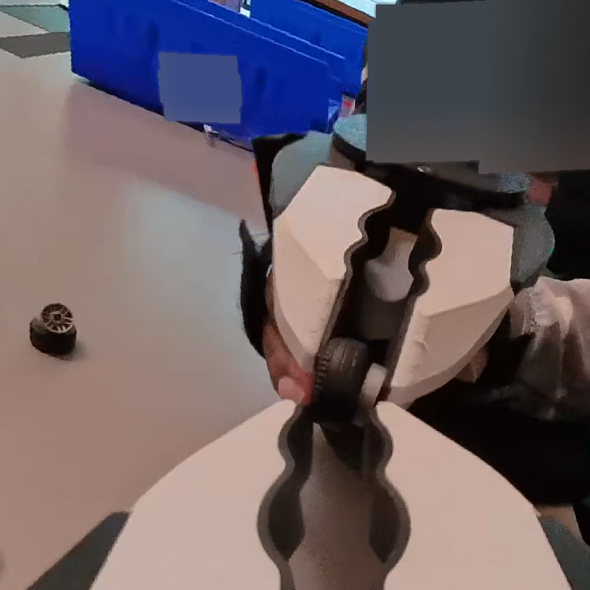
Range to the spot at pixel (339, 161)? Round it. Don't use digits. twenty-two centimetres
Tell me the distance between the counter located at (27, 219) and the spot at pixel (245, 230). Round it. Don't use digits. twenty-six centimetres
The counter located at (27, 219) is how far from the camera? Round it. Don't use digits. forty-two centimetres
